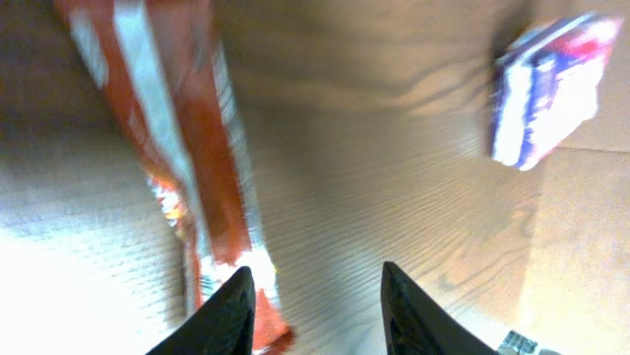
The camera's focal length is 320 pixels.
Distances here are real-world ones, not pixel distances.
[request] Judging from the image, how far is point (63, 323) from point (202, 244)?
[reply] 2.3 inches.
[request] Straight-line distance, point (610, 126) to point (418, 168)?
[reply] 19.3 inches.
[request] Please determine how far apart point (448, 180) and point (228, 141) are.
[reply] 9.9 inches.
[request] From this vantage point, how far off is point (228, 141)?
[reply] 6.1 inches.
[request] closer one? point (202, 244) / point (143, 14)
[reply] Point (143, 14).
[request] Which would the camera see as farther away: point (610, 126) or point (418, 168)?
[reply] Point (610, 126).
